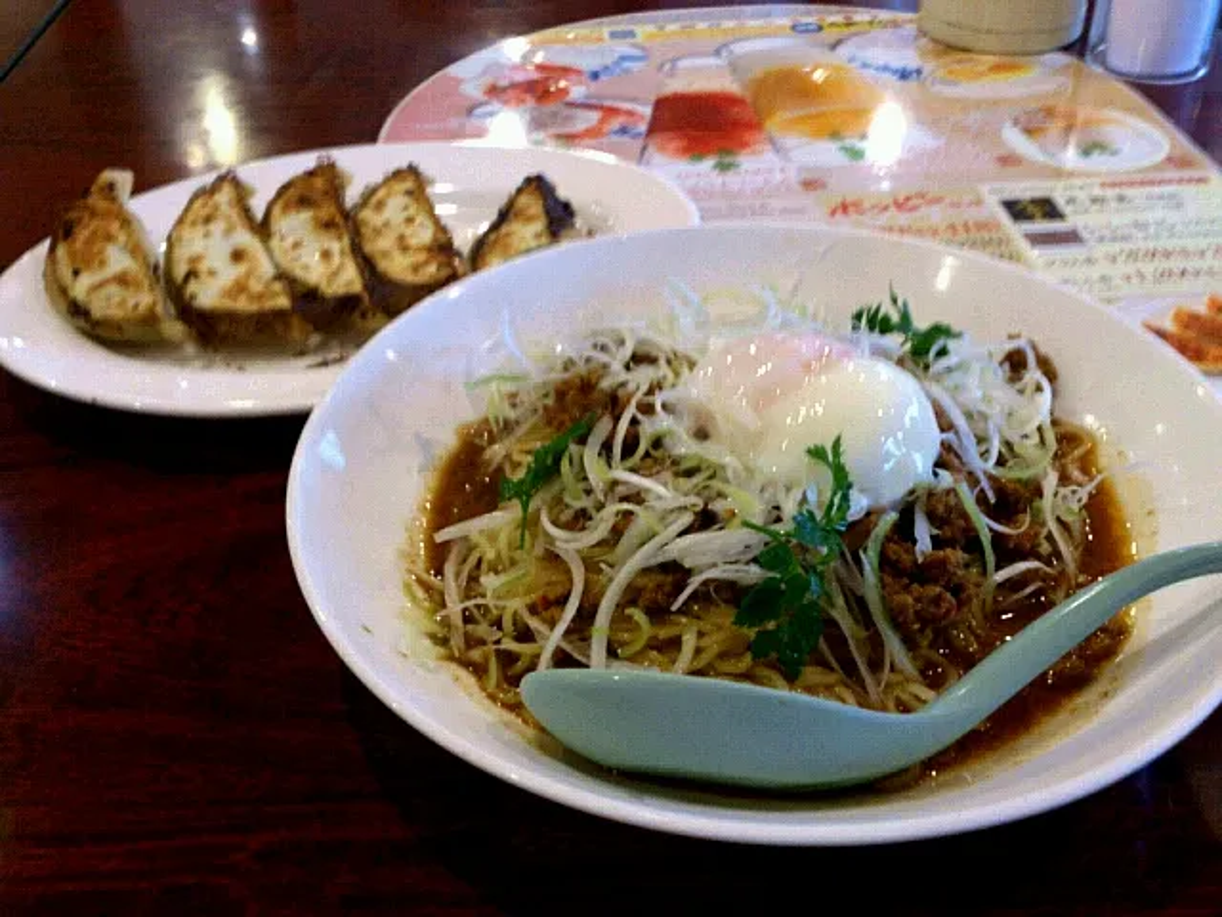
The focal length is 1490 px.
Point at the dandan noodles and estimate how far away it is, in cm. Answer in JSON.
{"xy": [762, 533], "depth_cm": 33.2}
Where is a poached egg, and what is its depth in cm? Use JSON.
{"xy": [816, 411], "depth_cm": 34.7}
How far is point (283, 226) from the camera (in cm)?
49.5
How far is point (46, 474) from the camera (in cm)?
40.0
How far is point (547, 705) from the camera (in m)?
0.29
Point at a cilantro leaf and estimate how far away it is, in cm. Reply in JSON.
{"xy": [797, 574], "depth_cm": 31.7}
